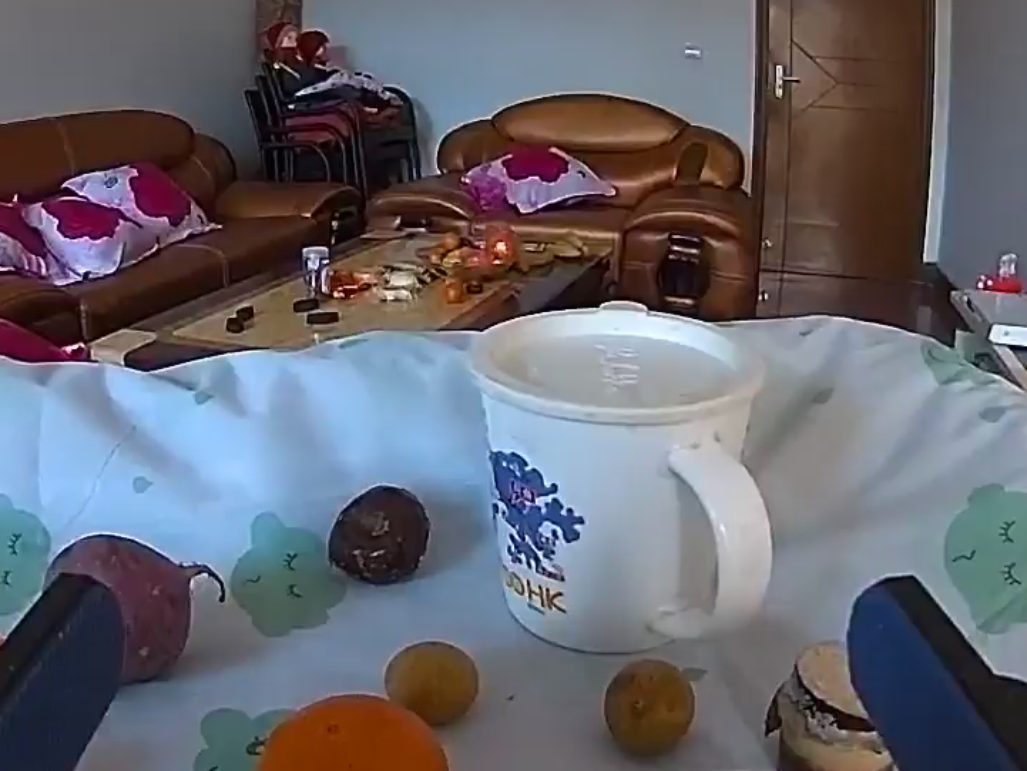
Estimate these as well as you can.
Q: From the camera's angle, does the white mug head right if it's pushed away from the dark purple fruit at (x=383, y=528)?
A: yes
Q: If the dark purple fruit at (x=383, y=528) started tipping sideways toward the white mug, which side of the dark purple fruit at (x=383, y=528), right or left as the camera sees it, would need a brace?
A: right
